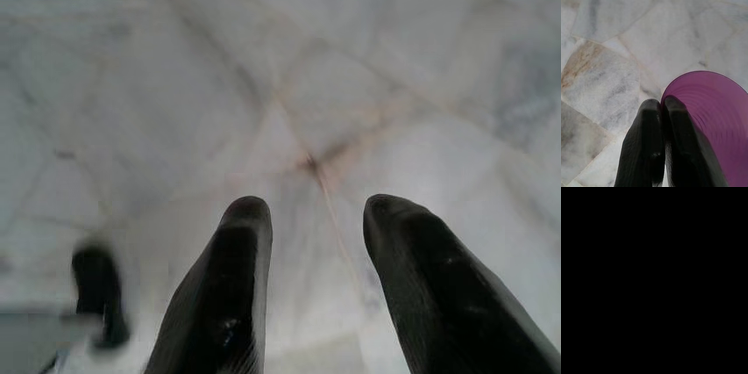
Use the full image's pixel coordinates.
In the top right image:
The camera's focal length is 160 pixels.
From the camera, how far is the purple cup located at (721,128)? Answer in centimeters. 12.6 cm.
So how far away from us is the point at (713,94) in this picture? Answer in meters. 0.127 m.
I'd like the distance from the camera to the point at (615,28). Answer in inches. 28.9 in.
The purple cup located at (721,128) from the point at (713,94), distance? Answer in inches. 1.1 in.
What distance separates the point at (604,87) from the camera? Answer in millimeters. 711 mm.
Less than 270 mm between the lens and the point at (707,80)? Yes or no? Yes.
